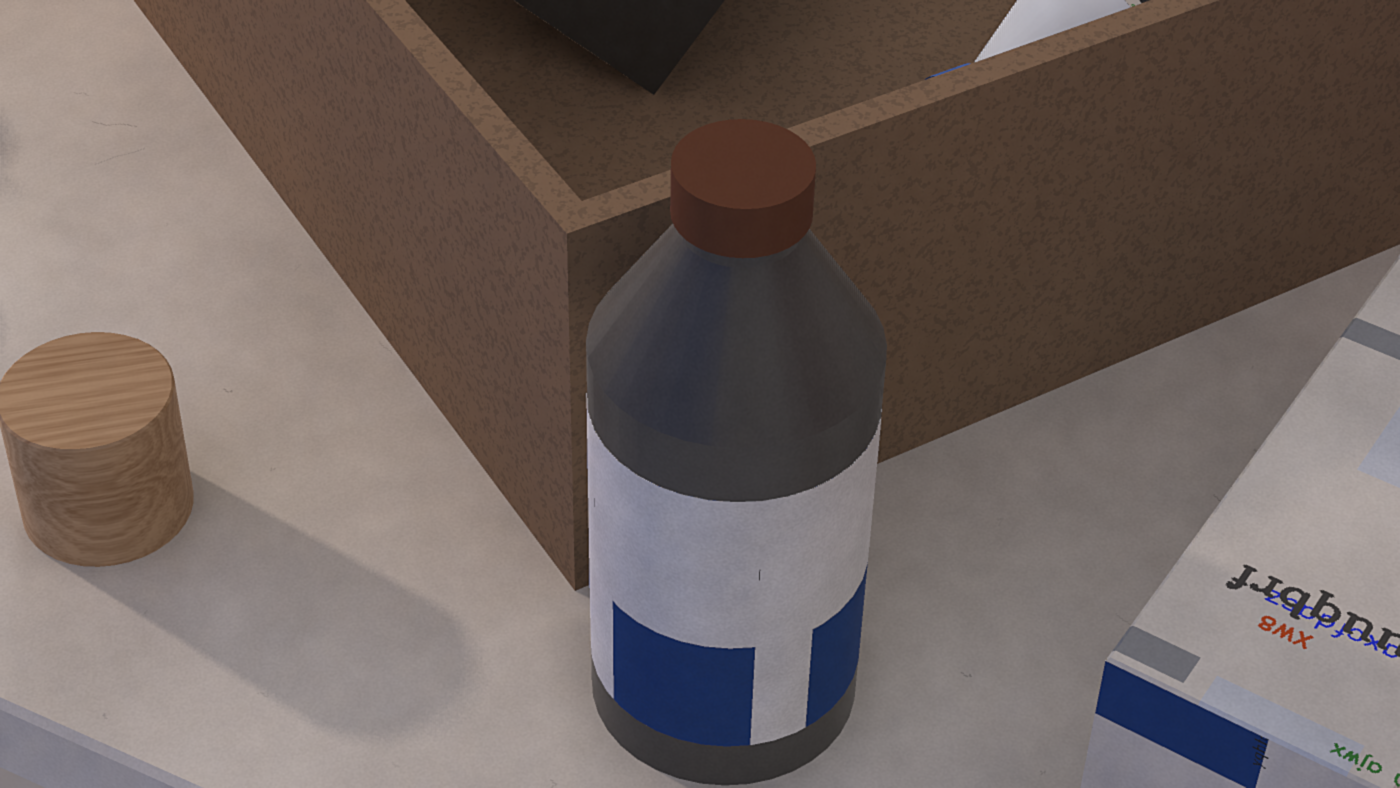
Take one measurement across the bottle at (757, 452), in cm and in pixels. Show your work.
Physical size ≈ 6.4 cm
Endpoints: (587, 452), (877, 452)
Size in pixels = 877 - 587 = 290 px
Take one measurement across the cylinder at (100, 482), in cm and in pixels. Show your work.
Physical size ≈ 6.1 cm
Endpoints: (75, 334), (114, 564)
Size in pixels = √((114 - 75)² + (564 - 334)²) = 233 px
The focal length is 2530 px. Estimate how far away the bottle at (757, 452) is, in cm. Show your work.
Depth = focal length · physical size / size in pixels = 2530 · 6.4 / 290 = 55.8 cm
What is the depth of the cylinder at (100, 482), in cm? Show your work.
Depth = focal length · physical size / size in pixels = 2530 · 6.1 / 233 = 66.2 cm
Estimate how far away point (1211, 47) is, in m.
0.655
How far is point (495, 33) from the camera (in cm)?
82.9
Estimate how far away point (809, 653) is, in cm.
58.5
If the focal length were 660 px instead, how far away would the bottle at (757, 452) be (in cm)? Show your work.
Depth = focal length · physical size / size in pixels = 660 · 6.4 / 290 = 14.6 cm
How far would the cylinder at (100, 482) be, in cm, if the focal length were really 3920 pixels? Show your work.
Depth = focal length · physical size / size in pixels = 3920 · 6.1 / 233 = 102.6 cm
